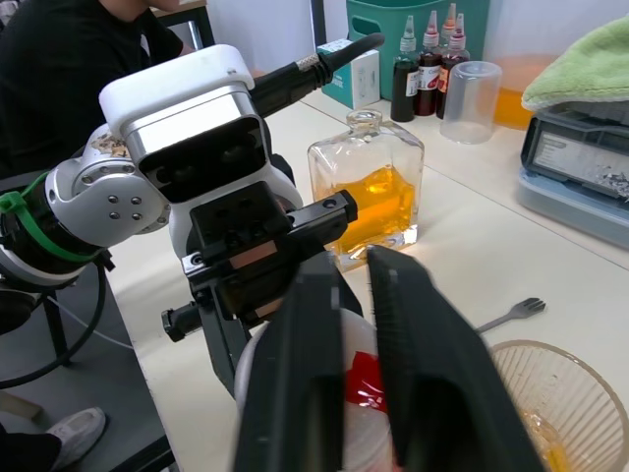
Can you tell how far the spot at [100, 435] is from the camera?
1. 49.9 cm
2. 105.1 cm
2
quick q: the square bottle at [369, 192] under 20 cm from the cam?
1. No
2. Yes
1
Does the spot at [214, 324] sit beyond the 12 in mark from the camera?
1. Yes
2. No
2
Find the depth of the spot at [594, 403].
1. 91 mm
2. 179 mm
2
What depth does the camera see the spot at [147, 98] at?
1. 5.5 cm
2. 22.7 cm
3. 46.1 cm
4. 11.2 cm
4
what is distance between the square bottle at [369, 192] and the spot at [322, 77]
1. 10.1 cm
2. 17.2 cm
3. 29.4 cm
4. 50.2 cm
2
